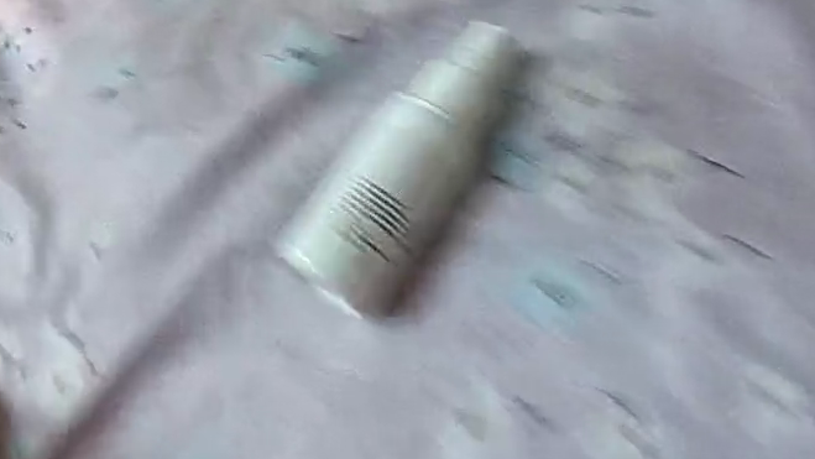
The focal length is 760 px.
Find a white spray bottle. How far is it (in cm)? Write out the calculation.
Location: (408, 180)
Edges: (362, 125), (468, 200)
Apparent span = sqrt((468 - 362)^2 + (200 - 125)^2) = 130 px
Actual span: about 3.8 cm
Depth = focal length * actual span / apparent span = 760 * 3.8 / 130 = 22.2 cm
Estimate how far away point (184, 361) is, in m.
0.226
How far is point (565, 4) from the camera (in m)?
0.238
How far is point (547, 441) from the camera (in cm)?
18.8
